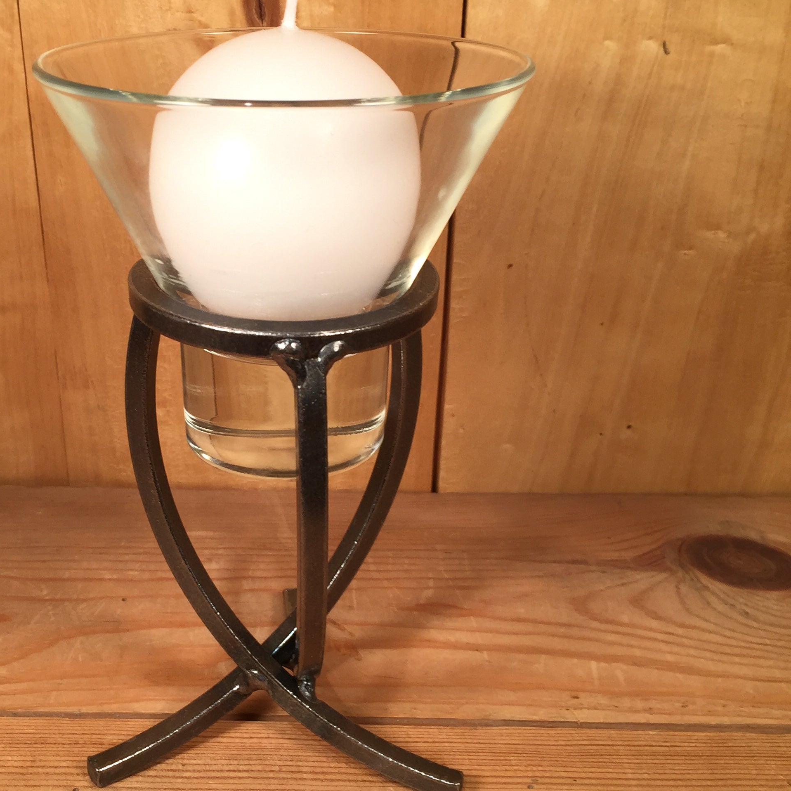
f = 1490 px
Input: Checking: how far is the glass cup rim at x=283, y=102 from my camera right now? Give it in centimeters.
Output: 33.9 centimeters.
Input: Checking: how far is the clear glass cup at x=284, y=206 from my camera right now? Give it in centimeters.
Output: 35.8 centimeters.
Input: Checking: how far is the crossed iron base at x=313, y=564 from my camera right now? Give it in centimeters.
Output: 40.6 centimeters.
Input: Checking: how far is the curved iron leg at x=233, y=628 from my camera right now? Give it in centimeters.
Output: 45.1 centimeters.
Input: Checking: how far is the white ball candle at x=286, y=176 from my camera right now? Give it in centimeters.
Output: 35.6 centimeters.
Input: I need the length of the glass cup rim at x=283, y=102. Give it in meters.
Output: 0.120 meters.
